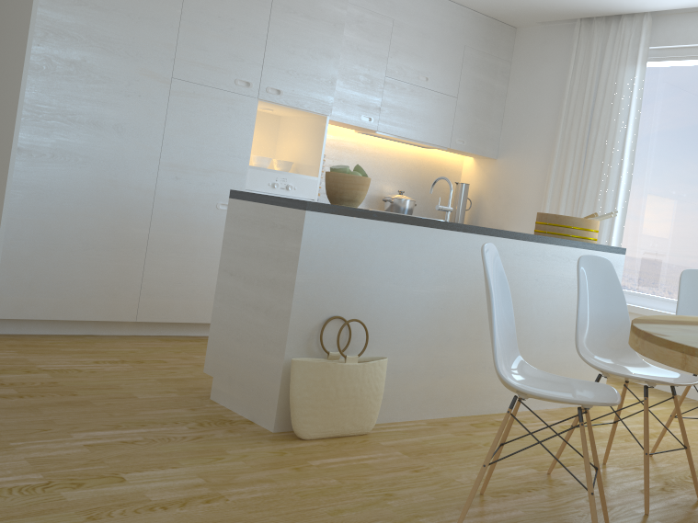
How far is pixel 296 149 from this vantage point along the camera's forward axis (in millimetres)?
5792

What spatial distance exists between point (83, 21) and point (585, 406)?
11.0 feet

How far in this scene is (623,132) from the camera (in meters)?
6.01

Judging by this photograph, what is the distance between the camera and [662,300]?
229 inches

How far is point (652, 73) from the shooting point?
598 centimetres

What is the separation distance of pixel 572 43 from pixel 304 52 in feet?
7.71

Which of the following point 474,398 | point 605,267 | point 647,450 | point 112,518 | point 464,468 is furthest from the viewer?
point 474,398

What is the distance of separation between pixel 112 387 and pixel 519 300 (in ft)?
6.71

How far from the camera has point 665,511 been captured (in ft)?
9.97

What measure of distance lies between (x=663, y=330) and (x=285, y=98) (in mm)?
3456

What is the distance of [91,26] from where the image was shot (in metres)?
4.44

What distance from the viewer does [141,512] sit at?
2391 mm

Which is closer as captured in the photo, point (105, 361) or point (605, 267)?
point (605, 267)

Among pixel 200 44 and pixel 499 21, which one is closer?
pixel 200 44

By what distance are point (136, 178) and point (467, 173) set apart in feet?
11.2

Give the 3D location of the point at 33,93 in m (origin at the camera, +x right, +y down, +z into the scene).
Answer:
(-1.65, -0.89, 4.30)

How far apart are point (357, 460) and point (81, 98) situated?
2587mm

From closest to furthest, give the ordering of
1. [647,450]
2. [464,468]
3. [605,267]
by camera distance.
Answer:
1. [647,450]
2. [464,468]
3. [605,267]

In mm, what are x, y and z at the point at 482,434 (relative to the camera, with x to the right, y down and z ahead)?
(618, 798, 3792)

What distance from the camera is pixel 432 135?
6.45m

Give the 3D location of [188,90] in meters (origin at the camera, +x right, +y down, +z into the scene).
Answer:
(-0.95, -1.02, 4.85)

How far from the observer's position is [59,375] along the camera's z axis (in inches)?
149

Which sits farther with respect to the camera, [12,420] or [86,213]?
[86,213]
